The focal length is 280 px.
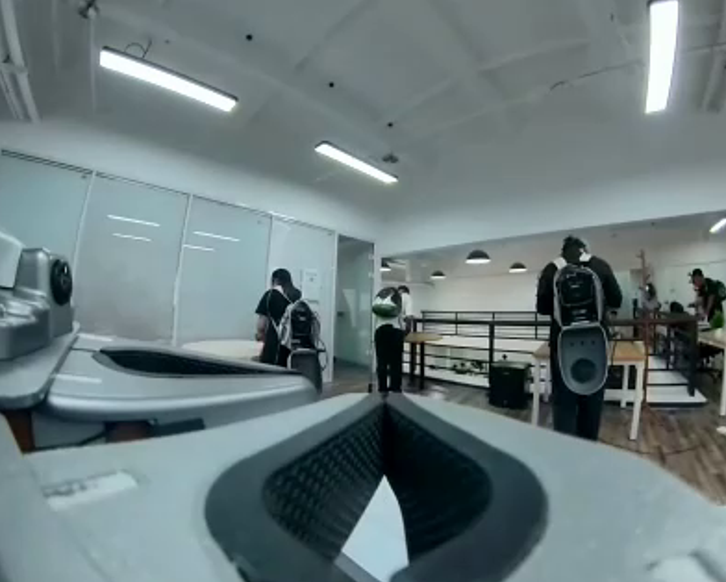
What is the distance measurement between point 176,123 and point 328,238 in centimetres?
266.0

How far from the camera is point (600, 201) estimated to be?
103.23 inches

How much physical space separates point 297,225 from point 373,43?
2.568m

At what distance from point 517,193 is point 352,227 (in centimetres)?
269.2

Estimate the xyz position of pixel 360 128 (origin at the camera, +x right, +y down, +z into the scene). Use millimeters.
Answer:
(-68, -2158, 3351)

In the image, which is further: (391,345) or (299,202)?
(299,202)

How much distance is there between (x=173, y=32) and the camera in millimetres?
1808

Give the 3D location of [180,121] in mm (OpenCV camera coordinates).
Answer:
(-2276, -1975, 2726)

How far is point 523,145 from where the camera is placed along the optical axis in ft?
10.761

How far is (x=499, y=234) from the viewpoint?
363.0 centimetres

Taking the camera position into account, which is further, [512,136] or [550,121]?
[512,136]

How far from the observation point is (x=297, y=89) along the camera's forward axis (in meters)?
2.656

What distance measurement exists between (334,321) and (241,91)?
350.5 cm

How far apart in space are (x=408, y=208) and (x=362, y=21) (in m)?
3.167

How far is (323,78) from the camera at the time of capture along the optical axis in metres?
2.676

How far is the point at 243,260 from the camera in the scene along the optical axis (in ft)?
11.247

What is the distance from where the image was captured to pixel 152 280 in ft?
8.920

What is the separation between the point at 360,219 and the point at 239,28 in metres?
3.361

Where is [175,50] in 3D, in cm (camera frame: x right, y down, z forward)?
(-206.4, -241.9, 202.2)

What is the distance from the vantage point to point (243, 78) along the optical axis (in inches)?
99.96

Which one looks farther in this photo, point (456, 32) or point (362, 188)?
point (362, 188)

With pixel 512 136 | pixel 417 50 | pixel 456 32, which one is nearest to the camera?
pixel 456 32

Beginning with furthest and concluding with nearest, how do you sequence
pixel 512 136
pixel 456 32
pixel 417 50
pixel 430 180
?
1. pixel 430 180
2. pixel 512 136
3. pixel 417 50
4. pixel 456 32
